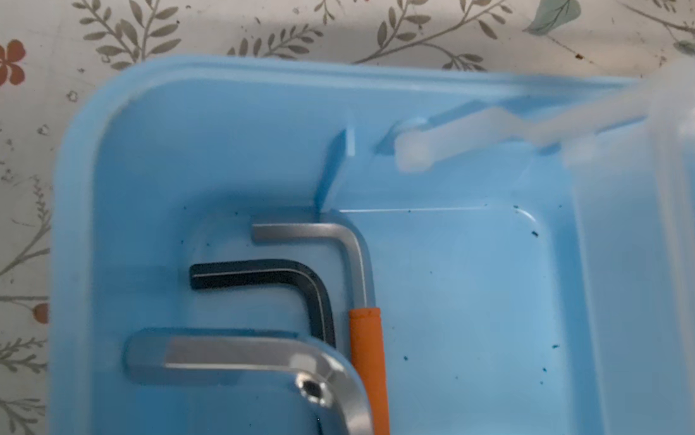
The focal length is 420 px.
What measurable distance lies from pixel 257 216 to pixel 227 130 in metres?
0.049

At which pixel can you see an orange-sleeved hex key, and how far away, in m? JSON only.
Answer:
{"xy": [366, 347], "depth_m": 0.135}

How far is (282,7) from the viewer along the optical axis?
0.175 meters

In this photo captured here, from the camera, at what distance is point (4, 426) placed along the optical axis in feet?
0.404

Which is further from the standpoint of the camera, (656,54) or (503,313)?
(656,54)

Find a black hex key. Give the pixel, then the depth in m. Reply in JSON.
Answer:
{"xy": [267, 277], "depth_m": 0.143}

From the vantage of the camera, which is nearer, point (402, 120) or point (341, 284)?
point (402, 120)

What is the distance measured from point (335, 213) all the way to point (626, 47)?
0.158 meters

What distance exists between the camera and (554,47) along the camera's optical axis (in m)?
0.195

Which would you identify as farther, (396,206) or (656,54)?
(656,54)

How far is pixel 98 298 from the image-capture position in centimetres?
7.7

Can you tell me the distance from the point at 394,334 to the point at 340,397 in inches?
2.66

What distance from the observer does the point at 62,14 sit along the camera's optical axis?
157mm

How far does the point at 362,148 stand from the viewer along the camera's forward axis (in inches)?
4.46

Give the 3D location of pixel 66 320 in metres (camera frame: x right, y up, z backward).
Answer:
(-0.048, -0.017, -0.072)

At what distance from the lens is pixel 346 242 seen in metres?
0.151

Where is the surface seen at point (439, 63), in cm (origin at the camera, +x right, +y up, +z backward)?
(3.8, 5.8, -18.2)

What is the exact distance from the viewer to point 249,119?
0.327ft

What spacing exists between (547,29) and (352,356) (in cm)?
15.9
